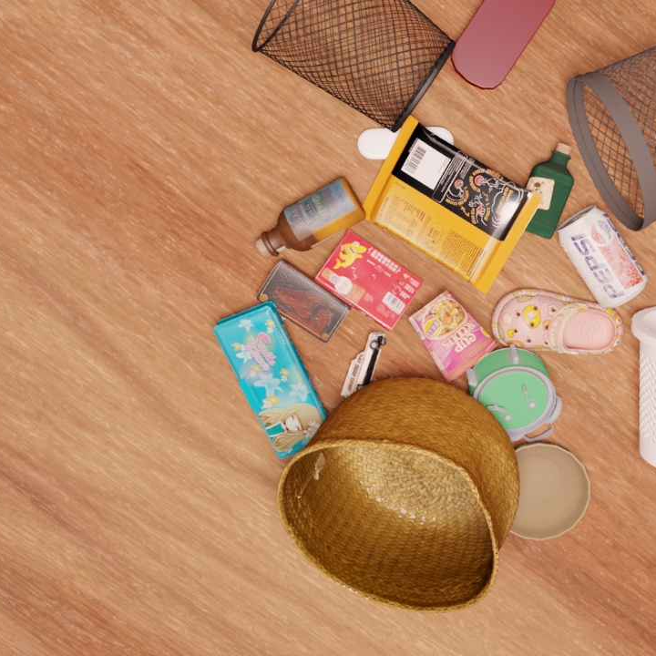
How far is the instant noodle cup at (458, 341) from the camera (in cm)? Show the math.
Endpoints: (427, 303), (474, 365)
Physical size ≈ 11.2 cm
Apparent size = √((474 - 427)² + (365 - 303)²) = 78 px
Focal length ≈ 840 px
Depth = focal length · physical size / apparent size = 840 · 11.2 / 78 = 120.6 cm
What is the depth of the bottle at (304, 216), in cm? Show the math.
Endpoints: (258, 250), (356, 195)
Physical size ≈ 15.8 cm
Apparent size = √((356 - 258)² + (250 - 195)²) = 112 px
Depth = focal length · physical size / apparent size = 840 · 15.8 / 112 = 118.5 cm
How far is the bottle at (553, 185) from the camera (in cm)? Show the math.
Endpoints: (565, 143), (531, 232)
Physical size ≈ 13.5 cm
Apparent size = √((565 - 531)² + (232 - 143)²) = 95 px
Depth = focal length · physical size / apparent size = 840 · 13.5 / 95 = 119.4 cm
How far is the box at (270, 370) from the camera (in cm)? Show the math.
Endpoints: (241, 312), (306, 445)
Physical size ≈ 21.6 cm
Apparent size = √((306 - 241)² + (445 - 312)²) = 148 px
Depth = focal length · physical size / apparent size = 840 · 21.6 / 148 = 122.6 cm
